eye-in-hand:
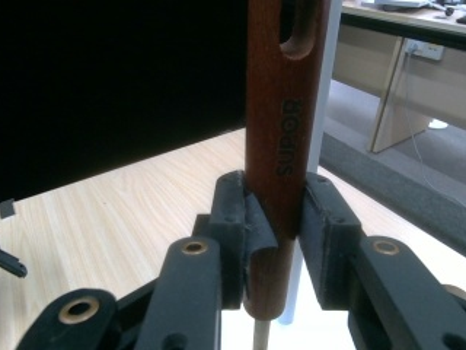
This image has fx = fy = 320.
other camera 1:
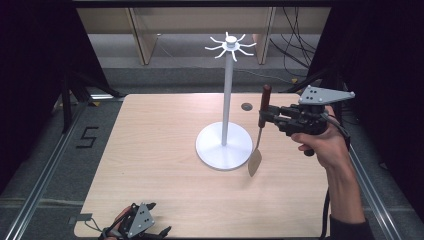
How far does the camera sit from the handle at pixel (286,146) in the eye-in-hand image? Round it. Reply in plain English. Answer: Relative to the camera, the handle at pixel (286,146) in the eye-in-hand image sits at a depth of 9 cm.
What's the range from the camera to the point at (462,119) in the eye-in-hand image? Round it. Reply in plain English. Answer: The image puts the point at (462,119) in the eye-in-hand image at a depth of 148 cm.
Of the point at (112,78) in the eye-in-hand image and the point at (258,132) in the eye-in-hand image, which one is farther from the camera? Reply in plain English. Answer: Measured from the camera, the farther of the point at (258,132) in the eye-in-hand image and the point at (112,78) in the eye-in-hand image is the point at (112,78) in the eye-in-hand image.
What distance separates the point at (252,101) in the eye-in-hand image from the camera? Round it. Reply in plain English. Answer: Looking through the camera, the point at (252,101) in the eye-in-hand image is about 8 cm away.
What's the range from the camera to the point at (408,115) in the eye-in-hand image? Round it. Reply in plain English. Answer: Measured from the camera, the point at (408,115) in the eye-in-hand image is 190 cm away.
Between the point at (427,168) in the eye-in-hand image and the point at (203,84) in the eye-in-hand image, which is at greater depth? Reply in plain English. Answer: For the point at (427,168) in the eye-in-hand image versus the point at (203,84) in the eye-in-hand image, the deeper object is the point at (427,168) in the eye-in-hand image.
